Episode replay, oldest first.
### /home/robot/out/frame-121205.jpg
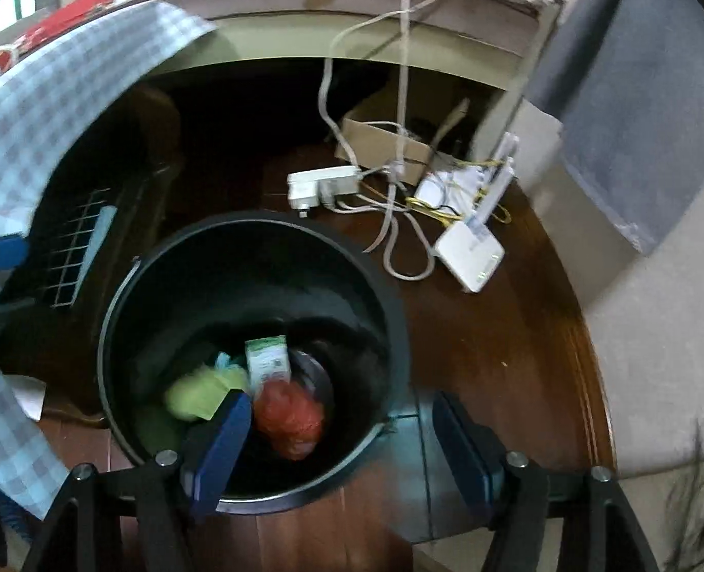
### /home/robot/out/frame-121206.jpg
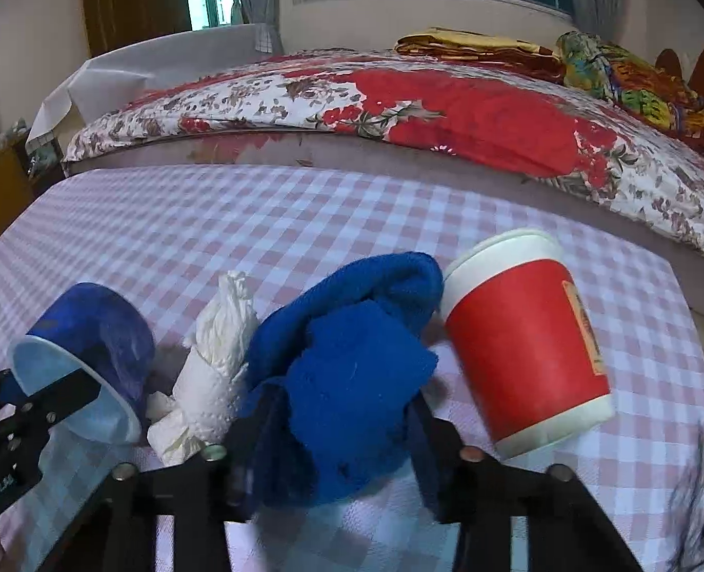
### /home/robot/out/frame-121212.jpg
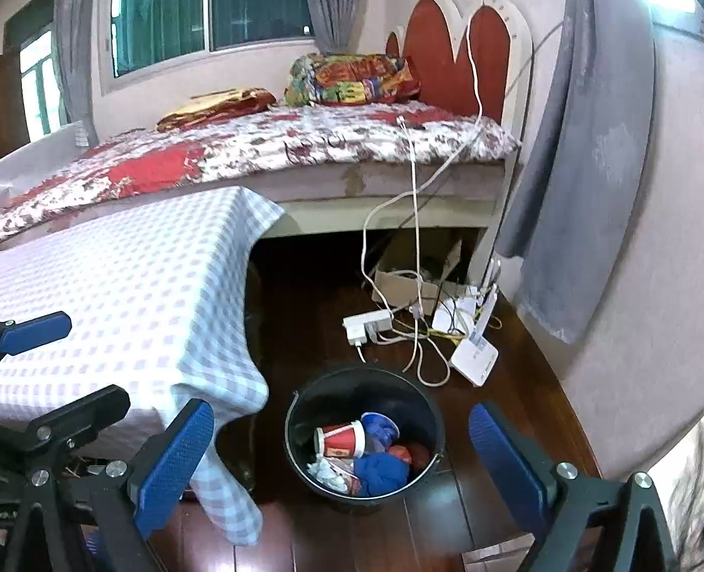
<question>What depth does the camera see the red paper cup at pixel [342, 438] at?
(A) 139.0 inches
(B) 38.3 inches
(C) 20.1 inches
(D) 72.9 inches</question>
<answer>C</answer>
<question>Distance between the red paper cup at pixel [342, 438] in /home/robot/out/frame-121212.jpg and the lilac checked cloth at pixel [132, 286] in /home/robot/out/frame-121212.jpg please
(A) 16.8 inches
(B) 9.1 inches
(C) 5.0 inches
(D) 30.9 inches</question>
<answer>A</answer>
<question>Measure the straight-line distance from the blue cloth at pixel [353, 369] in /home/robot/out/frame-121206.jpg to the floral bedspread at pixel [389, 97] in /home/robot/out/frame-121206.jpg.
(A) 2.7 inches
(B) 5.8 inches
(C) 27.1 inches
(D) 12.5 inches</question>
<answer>D</answer>
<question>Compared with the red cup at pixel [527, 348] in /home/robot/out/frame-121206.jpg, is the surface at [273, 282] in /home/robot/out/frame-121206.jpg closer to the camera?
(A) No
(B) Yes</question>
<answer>A</answer>
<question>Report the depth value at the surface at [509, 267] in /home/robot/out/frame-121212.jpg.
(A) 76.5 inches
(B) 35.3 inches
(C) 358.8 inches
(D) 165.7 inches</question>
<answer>B</answer>
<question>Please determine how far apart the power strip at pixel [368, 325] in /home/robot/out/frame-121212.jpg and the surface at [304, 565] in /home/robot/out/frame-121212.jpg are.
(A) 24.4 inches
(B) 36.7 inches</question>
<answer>A</answer>
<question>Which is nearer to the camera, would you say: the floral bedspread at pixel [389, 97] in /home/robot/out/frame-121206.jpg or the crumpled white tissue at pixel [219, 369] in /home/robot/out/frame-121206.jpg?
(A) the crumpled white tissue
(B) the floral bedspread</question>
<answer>A</answer>
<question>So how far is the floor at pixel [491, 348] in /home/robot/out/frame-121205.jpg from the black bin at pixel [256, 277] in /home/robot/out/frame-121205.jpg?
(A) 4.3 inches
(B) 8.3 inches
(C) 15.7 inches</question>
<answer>C</answer>
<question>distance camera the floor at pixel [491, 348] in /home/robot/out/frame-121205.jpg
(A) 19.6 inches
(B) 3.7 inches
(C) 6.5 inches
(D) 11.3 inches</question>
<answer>A</answer>
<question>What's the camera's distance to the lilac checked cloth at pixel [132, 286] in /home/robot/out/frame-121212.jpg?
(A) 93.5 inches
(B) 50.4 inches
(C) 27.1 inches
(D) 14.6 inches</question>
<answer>D</answer>
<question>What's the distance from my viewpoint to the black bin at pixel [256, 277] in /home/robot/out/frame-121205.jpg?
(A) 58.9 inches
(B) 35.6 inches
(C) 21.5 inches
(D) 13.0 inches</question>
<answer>D</answer>
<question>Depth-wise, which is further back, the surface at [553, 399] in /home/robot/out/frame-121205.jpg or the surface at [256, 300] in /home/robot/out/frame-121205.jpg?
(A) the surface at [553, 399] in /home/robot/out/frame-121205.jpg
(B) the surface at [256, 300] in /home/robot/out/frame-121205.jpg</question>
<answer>A</answer>
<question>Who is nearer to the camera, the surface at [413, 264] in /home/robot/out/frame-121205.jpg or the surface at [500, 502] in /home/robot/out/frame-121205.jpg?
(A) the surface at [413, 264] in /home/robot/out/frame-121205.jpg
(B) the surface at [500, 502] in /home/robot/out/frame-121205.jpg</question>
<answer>B</answer>
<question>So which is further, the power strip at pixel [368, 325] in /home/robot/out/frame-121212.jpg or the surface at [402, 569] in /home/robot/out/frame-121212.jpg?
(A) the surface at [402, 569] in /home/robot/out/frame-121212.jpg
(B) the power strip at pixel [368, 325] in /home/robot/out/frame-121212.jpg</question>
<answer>B</answer>
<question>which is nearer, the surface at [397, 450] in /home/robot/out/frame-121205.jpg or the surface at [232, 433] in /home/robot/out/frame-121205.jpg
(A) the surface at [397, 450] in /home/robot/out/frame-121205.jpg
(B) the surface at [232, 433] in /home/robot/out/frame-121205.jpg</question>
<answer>B</answer>
